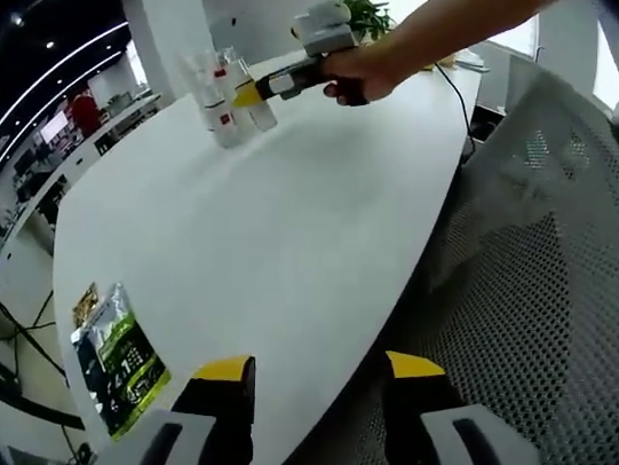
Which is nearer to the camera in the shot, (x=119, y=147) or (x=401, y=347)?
(x=401, y=347)

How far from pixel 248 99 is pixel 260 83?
1.07 inches

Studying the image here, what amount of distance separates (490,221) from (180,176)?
413 millimetres

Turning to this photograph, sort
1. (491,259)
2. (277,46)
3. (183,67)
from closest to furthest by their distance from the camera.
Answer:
(491,259) → (183,67) → (277,46)

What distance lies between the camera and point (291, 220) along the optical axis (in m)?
0.23

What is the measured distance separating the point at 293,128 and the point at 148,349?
0.36 m

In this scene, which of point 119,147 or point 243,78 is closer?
point 243,78

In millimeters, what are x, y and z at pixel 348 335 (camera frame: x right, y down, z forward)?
(27, 70, 154)

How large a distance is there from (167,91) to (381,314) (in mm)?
3103

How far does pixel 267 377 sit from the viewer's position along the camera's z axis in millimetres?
142

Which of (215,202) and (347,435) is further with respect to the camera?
(215,202)

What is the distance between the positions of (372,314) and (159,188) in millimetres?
366

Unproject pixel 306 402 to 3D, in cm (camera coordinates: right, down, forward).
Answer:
(-0.3, 10.9, 12.8)

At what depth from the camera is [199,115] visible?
1.876 feet

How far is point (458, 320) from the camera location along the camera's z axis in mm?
132

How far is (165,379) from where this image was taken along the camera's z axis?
144 mm

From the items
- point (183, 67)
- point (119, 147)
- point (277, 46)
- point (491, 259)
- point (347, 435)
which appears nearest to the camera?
point (347, 435)

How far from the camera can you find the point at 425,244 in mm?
191

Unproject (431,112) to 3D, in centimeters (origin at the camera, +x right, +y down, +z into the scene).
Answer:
(22.1, -22.2, 36.4)

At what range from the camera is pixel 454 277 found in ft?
0.53

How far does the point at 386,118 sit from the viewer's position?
0.36 m

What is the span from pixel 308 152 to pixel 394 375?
286 millimetres

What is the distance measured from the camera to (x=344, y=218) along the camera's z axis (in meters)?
0.23
